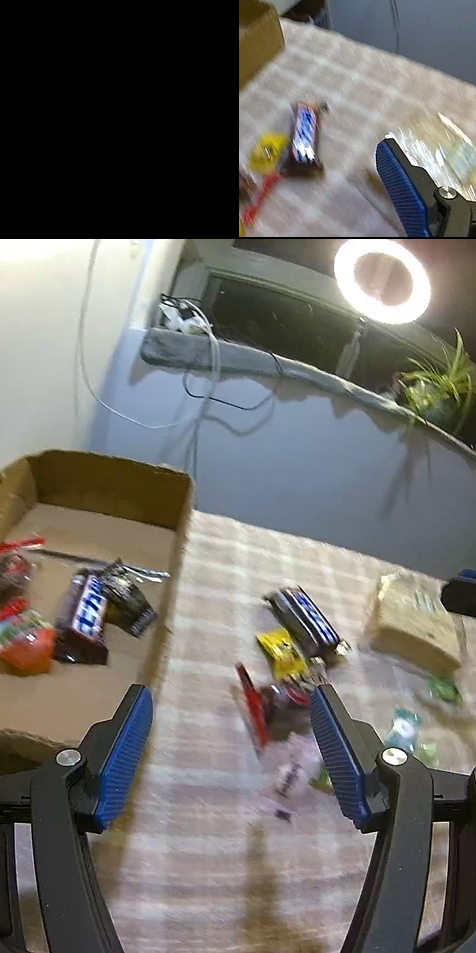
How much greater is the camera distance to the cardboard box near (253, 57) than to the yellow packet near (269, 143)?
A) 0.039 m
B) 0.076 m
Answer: A) 0.039 m
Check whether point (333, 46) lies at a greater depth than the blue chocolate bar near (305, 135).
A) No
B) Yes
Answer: B) Yes
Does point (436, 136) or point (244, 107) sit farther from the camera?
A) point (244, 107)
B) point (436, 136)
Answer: A) point (244, 107)
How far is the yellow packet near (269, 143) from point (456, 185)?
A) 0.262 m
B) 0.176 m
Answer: B) 0.176 m
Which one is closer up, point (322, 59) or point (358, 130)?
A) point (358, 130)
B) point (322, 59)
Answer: A) point (358, 130)
